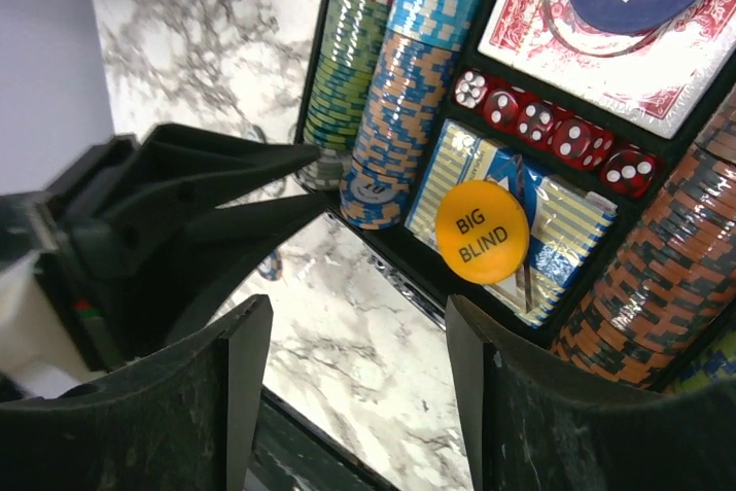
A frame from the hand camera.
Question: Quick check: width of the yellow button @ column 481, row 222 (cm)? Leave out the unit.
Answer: 4.8

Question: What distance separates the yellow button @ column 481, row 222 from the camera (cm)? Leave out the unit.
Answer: 20.4

